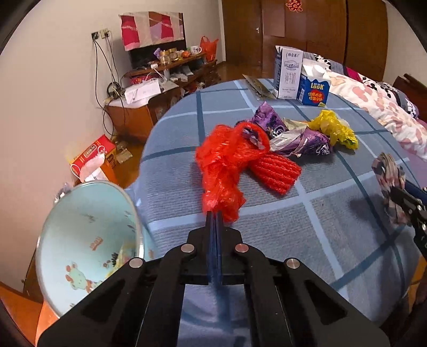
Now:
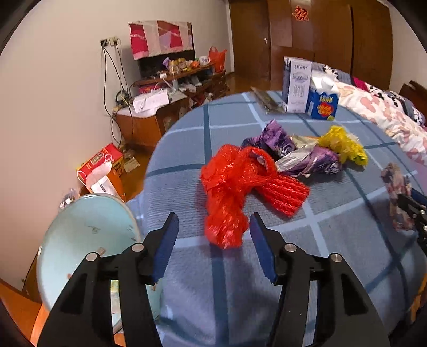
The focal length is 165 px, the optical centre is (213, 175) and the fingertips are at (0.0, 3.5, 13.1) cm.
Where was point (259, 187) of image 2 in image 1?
[252, 165]
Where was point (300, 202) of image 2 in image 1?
[292, 180]
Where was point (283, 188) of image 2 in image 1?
[276, 166]
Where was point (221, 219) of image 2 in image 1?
[219, 193]
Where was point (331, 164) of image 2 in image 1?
[322, 146]
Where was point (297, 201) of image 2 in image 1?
[289, 179]
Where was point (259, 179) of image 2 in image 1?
[253, 153]
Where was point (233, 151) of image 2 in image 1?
[227, 130]
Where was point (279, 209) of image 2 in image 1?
[272, 187]
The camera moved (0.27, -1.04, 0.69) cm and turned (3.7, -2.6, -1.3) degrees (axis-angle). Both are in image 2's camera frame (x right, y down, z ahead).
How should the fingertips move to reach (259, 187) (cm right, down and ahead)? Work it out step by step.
In image 1: (252, 165)
Lens distortion: small
Corrected for the turn = (252, 165) rotated by (-3.7, 2.6, 1.3) degrees = (260, 177)
Disparity in y = 177 - 187 = -10 px
Pixels from centre = 177 - 175 = 2 px
Depth = (focal length · move down - pixels from centre · move ahead) / disparity = (165 · (-1.04) - 2 · 0.69) / (-10) = (-171.6 - 1.38) / (-10) = -172.98 / (-10) = 17.3 cm
Right of the camera = (x - centre x) · depth / focal length = (259 - 213) · 17.3 / 165 = 4.8 cm
Down from the camera = (y - centre y) · depth / focal length = (187 - 175) · 17.3 / 165 = 1.3 cm
Offset = (right, down, depth) - fingertips = (4.8, 1.3, 17.3) - (0.0, 3.5, 13.1) = (4.8, -2.2, 4.2) cm
Between the fingers? no
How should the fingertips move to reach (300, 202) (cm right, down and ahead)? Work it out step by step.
In image 1: (292, 180)
Lens distortion: too large to triangulate
Estimated depth ≈ 15.3 cm
Right of the camera ≈ 8.9 cm
Down from the camera ≈ 2.8 cm
Offset = (right, down, depth) - fingertips = (8.9, 2.8, 15.3) - (0.0, 3.5, 13.1) = (8.9, -0.7, 2.2) cm
Between the fingers? no
